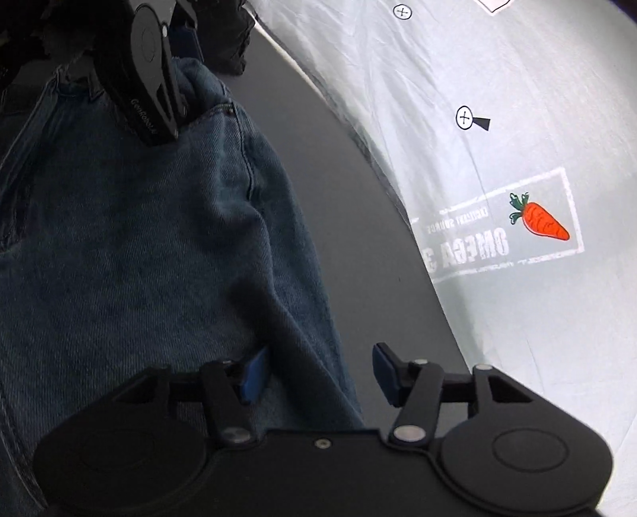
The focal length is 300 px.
**Question:** What's the distance from my viewpoint to point (409,354) (centimeters)?
**Answer:** 25.6

**Question:** Is distance camera to point (471,313) smaller than 20 cm?
**Answer:** No.

**Question:** Which is closest to the camera between point (235,414) and point (387,491)?
**Answer:** point (387,491)

**Question:** For the log: distance between point (435,69) and point (471,313) (centimeters)?
**Answer:** 30.0

**Question:** nearer the camera? point (325,242) or point (397,245)
**Answer:** point (325,242)

**Question:** How far is point (435,69) from me, looking through this camera (centimeters)?
**Answer:** 22.5

